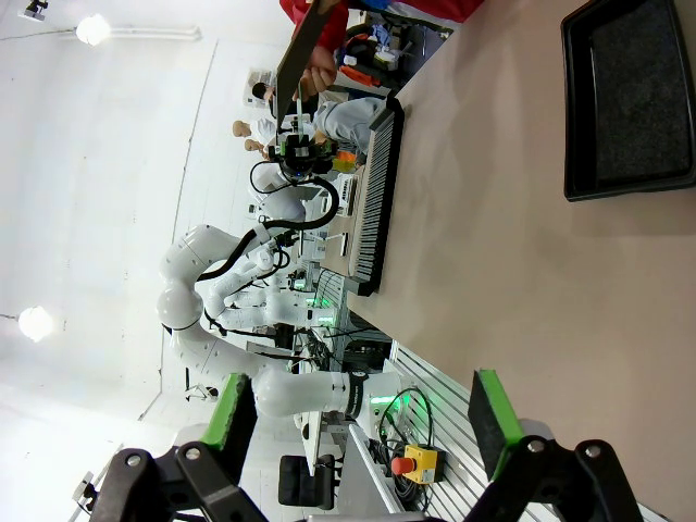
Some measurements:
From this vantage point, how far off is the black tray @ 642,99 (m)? Approx. 0.219 m
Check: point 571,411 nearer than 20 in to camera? Yes
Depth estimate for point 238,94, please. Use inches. Approx. 185.0 in
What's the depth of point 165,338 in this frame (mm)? Approx. 4867 mm
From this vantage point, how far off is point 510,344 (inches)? Approx. 15.4 in
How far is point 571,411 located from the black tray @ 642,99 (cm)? Approx. 26.2 cm
